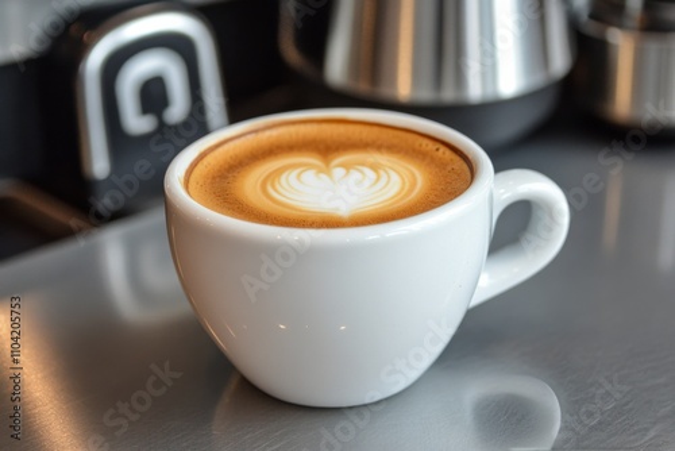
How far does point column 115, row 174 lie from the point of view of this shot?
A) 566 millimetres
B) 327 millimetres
A
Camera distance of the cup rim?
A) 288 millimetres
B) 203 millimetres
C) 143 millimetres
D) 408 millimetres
D
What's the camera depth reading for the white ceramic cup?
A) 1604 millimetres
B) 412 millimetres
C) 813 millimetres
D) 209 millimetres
B
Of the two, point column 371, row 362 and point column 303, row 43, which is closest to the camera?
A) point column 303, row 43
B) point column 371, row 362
B
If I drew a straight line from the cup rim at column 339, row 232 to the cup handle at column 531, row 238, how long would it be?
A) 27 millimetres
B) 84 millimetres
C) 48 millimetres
B
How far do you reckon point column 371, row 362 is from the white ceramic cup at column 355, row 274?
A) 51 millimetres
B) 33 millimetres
B
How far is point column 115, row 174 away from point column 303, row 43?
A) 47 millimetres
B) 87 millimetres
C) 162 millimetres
B
